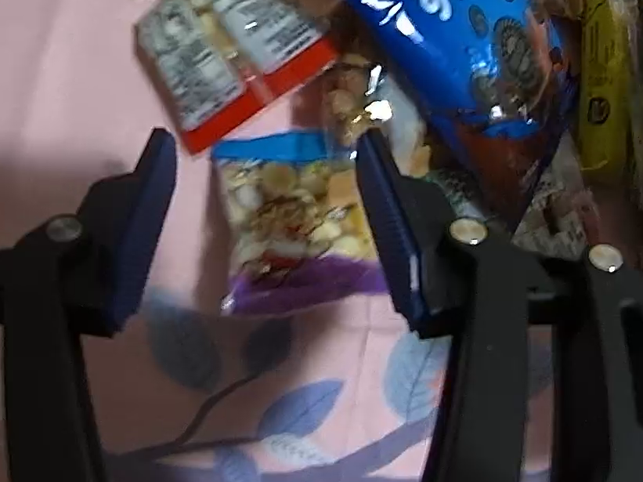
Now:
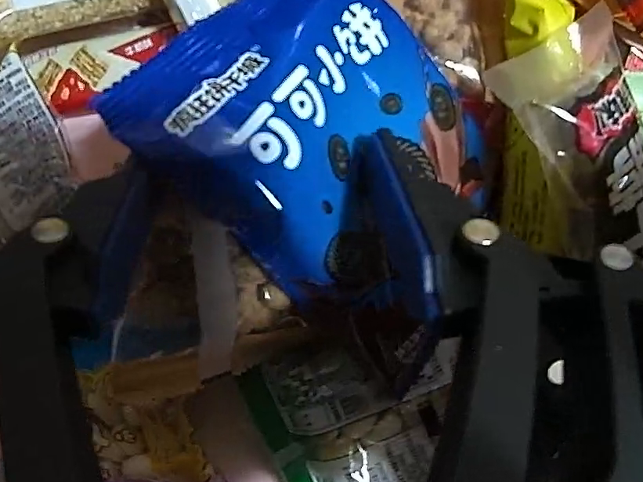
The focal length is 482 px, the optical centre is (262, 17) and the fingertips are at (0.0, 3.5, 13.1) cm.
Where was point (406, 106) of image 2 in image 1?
out of view
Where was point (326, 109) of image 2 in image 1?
out of view
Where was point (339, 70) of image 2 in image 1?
out of view
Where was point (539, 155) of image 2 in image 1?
[611, 16]
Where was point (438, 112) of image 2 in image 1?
[535, 10]
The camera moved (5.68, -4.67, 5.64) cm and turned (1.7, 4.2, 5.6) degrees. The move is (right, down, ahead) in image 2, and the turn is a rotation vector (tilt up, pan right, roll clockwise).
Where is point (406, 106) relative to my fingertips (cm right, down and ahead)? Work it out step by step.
Match in image 1: out of view, so can't triangulate
Estimated depth ~ 13.3 cm
Right of the camera ~ 4.2 cm
Down from the camera ~ 2.6 cm
Offset = (right, down, depth) - fingertips = (4.2, 2.6, 13.3) - (0.0, 3.5, 13.1) = (4.2, -0.9, 0.2) cm
Would closing now pinch that exact spot? maybe
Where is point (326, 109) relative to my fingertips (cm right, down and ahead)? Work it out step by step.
Match in image 1: out of view, so can't triangulate
Estimated depth ~ 11.8 cm
Right of the camera = (x - centre x) * depth / focal length = (326 - 262) * 11.8 / 482 = 1.6 cm
Down from the camera = (y - centre y) * depth / focal length = (109 - 17) * 11.8 / 482 = 2.3 cm
Offset = (right, down, depth) - fingertips = (1.6, 2.3, 11.8) - (0.0, 3.5, 13.1) = (1.6, -1.2, -1.3) cm
Would closing now pinch that exact spot? maybe
